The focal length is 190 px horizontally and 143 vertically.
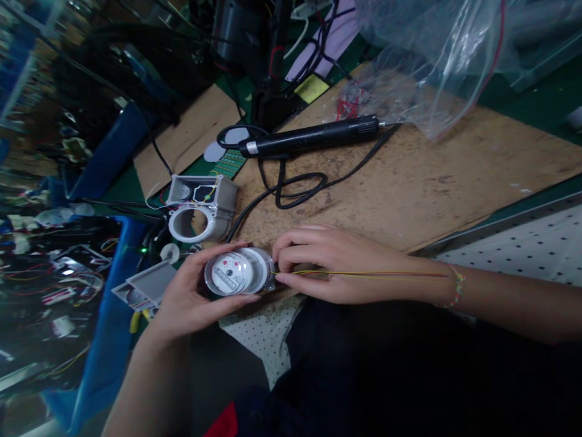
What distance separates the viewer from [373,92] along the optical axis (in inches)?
10.39

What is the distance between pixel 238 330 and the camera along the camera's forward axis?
523mm

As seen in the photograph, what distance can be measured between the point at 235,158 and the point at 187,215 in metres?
0.173

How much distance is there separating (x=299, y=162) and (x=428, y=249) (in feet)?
0.998

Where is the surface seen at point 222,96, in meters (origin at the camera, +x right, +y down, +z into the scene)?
(-0.159, -0.374, 0.451)

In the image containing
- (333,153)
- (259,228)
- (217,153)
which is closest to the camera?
(333,153)

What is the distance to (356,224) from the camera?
24.2cm

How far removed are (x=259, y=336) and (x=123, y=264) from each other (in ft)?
1.313

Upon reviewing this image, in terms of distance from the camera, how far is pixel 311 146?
0.270 meters

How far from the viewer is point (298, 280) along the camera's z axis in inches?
7.52

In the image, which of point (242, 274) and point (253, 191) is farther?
point (253, 191)

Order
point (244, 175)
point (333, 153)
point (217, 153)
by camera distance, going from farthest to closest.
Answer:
point (217, 153) → point (244, 175) → point (333, 153)

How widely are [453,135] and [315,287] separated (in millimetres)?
263

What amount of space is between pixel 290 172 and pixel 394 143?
0.145 meters

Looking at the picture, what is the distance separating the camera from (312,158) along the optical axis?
0.292 meters

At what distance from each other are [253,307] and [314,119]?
39.1 centimetres

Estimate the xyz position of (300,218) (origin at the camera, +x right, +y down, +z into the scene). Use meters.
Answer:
(0.014, 0.000, 0.279)

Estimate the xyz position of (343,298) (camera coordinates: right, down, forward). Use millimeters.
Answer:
(47, 96, 171)

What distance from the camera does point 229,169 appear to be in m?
0.376

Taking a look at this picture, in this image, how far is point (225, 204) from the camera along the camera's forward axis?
1.048ft

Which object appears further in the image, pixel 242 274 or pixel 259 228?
pixel 259 228

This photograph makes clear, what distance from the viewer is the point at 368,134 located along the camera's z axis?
23.9 cm

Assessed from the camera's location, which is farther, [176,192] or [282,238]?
[176,192]
